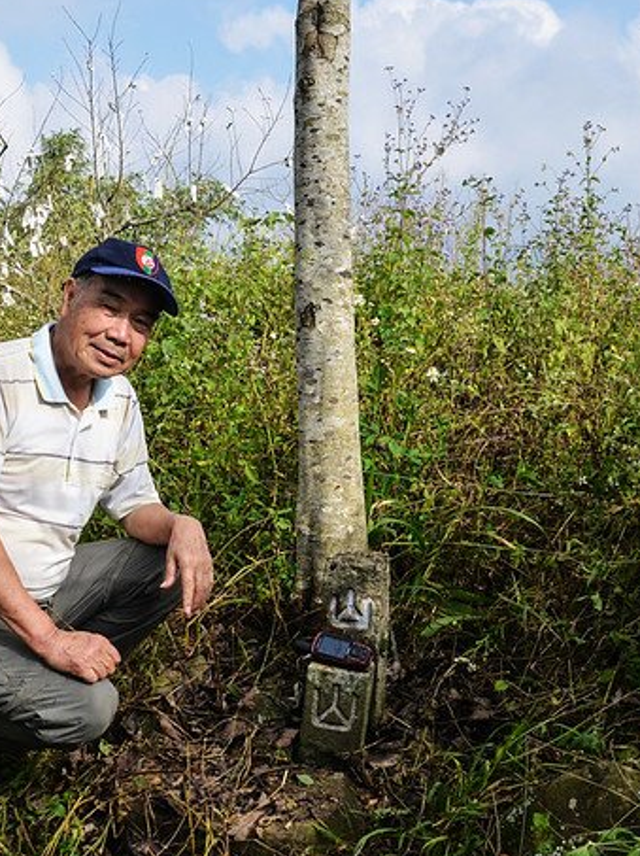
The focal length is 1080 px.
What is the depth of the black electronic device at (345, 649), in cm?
320.3
